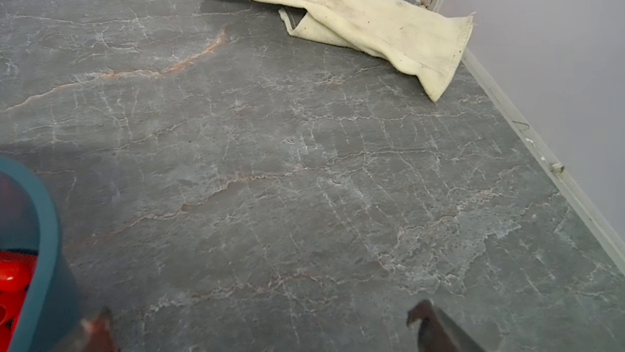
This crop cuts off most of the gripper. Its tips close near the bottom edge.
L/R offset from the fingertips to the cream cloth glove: 8 centimetres to the right
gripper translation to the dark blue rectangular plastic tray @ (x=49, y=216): 8 centimetres to the left / 1 centimetre up / 4 centimetres forward
